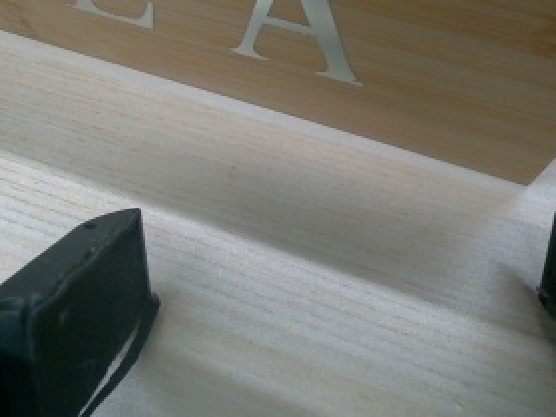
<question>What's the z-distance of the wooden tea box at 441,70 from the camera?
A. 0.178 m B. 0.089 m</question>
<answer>B</answer>
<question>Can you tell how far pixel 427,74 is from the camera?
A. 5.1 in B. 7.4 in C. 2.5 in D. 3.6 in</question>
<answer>D</answer>
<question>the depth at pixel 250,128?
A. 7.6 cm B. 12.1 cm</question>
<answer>B</answer>
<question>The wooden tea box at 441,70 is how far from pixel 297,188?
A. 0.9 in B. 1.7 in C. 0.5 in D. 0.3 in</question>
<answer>B</answer>
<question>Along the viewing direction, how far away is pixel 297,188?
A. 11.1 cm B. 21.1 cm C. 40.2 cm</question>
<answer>A</answer>
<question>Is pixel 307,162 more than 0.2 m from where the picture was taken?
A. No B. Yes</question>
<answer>A</answer>
